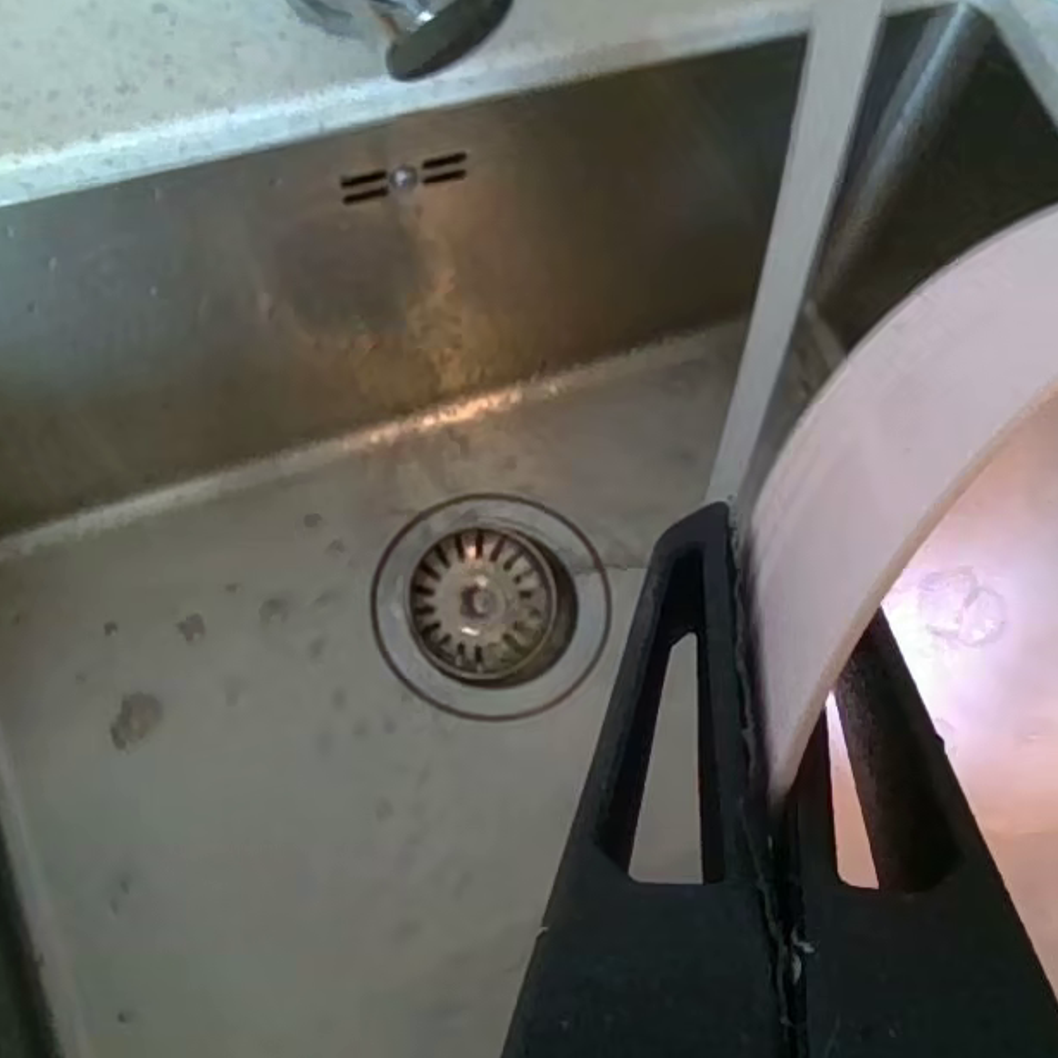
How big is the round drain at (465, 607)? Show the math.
True span: about 11.9 cm
Opposite edges: (374, 607), (609, 607)
Span in the image = 609 - 374 = 235 px
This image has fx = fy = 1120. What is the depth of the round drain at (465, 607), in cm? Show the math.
Distance = focal length * true span / span in the image = 1120 * 11.9 / 235 = 56.7 cm
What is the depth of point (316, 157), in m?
0.416
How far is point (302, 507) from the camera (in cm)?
57.9
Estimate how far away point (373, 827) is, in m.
0.525
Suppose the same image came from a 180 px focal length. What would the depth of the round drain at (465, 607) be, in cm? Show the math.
Distance = focal length * true span / span in the image = 180 * 11.9 / 235 = 9.1 cm
